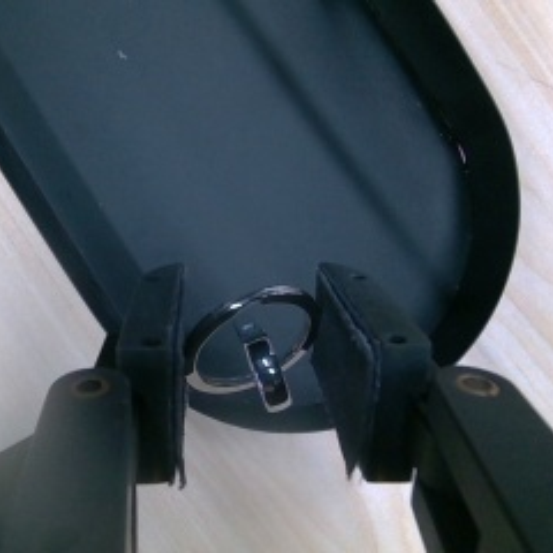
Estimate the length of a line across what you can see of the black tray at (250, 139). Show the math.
Actual size ≈ 18.5 cm
Edge pixels: (10, 182), (514, 182)
Apparent size = 514 − 10 = 504 px
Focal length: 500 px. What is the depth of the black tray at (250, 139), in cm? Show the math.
Distance from the camera = focal length × actual size / apparent size = 500 × 18.5 / 504 = 18.4 cm
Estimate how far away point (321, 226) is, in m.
0.198
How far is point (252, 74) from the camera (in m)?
0.198
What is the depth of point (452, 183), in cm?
19.6
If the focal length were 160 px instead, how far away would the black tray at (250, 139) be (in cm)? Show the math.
Distance from the camera = focal length × actual size / apparent size = 160 × 18.5 / 504 = 5.9 cm
